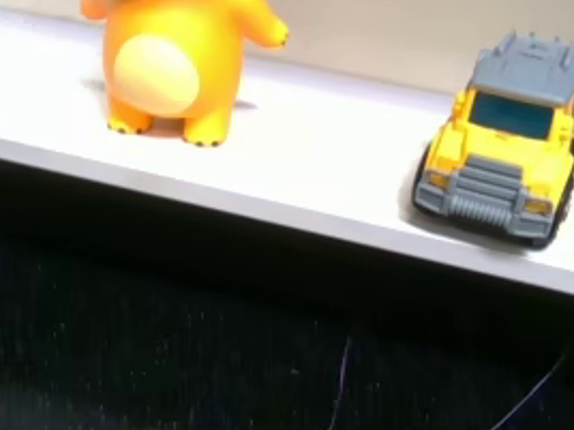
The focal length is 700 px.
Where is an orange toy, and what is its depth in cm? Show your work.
Location: (180, 7)
Edges: (108, 28), (288, 28)
Size in pixels = 288 - 108 = 180 px
True size ~ 8.3 cm
Distance from the camera = focal length * true size / size in pixels = 700 * 8.3 / 180 = 32.3 cm
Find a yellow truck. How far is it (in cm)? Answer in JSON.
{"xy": [495, 172], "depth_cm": 27.3}
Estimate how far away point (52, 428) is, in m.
0.303
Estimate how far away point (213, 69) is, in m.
0.316
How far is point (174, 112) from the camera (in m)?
0.327
